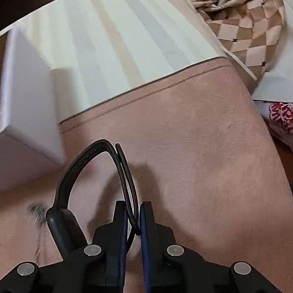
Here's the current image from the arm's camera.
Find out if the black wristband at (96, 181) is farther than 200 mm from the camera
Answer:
no
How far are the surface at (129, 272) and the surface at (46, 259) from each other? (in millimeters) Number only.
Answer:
67
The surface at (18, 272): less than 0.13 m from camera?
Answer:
yes
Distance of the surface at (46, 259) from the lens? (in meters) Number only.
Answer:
0.138
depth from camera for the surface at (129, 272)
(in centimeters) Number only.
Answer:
12.7
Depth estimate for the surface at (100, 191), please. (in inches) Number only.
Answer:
5.9
